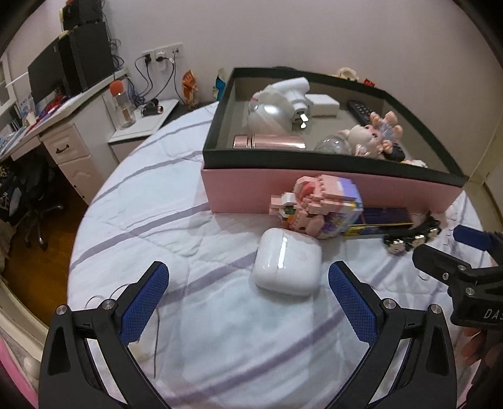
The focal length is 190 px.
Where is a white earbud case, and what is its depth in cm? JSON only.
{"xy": [288, 266], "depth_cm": 11.0}
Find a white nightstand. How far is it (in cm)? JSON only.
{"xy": [141, 126], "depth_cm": 79.8}
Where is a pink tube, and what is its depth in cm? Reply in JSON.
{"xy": [269, 142], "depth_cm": 13.3}
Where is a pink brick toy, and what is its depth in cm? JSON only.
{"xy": [317, 206], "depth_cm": 10.6}
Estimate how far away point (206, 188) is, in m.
0.133
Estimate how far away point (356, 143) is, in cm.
17.1
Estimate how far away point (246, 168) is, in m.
0.119
